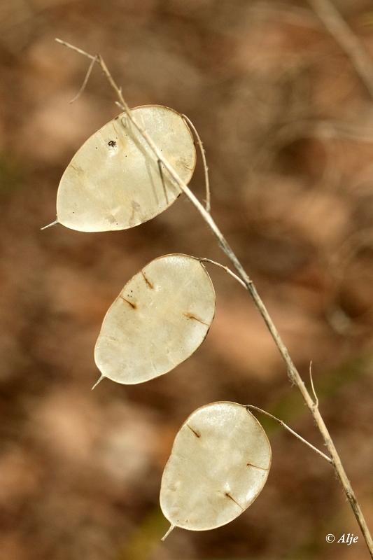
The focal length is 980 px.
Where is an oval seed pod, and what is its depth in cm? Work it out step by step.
Pixel: (125, 172)
Opposite edges: (59, 222), (185, 123)
Size in the image = √((185 − 59)² + (222 − 123)²) = 160 px
Real size ≈ 4.0 cm
Distance = focal length × real size ÷ size in the image = 980 × 4.0 ÷ 160 = 24.5 cm
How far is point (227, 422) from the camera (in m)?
0.244
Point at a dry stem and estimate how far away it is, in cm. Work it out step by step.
Pixel: (290, 431)
Opposite edges: (246, 404), (332, 461)
Size in the image = √((332 − 246)² + (461 − 404)²) = 103 px
Real size ≈ 2.5 cm
Distance = focal length × real size ÷ size in the image = 980 × 2.5 ÷ 103 = 23.8 cm
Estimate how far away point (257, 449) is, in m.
0.241
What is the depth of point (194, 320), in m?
0.243
